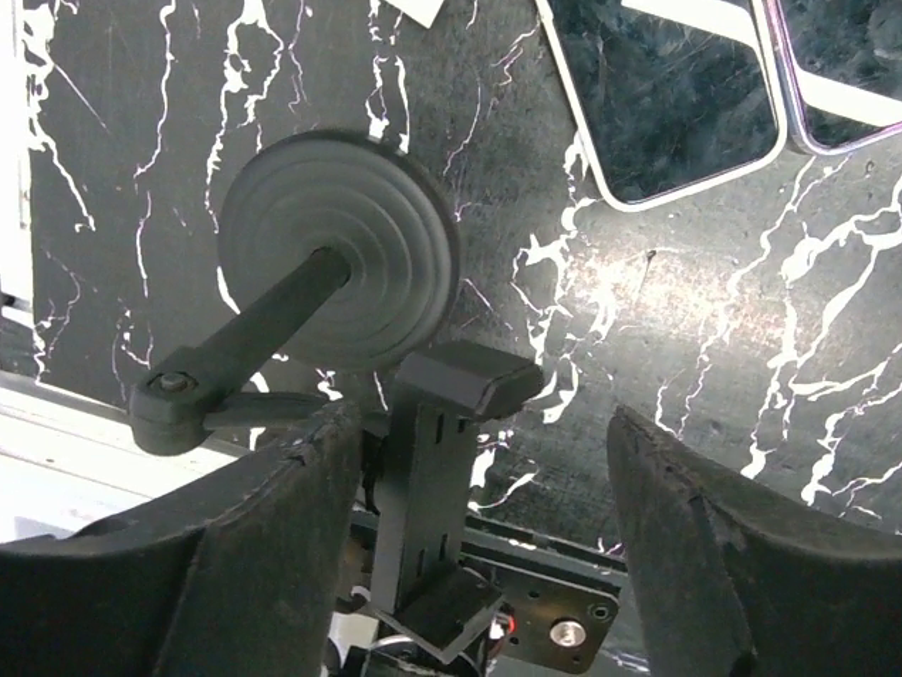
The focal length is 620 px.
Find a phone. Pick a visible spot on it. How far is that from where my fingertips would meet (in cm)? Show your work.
Where the fingertips would meet: at (481, 415), depth ~ 14.9 cm
Phone: at (664, 57), depth ~ 23.4 cm
Ahead = object depth - fingertip depth = 23.4 - 14.9 = 8.5 cm
Right of the fingertips ~ 6.8 cm
Down from the fingertips ~ -12.6 cm
Straight-line distance = sqrt(ahead**2 + right**2 + down**2) = sqrt(8.5**2 + 6.8**2 + (-12.6)**2) = 16.7 cm
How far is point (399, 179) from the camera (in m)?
0.26
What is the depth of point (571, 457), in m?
0.32
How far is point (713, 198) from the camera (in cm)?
26.3
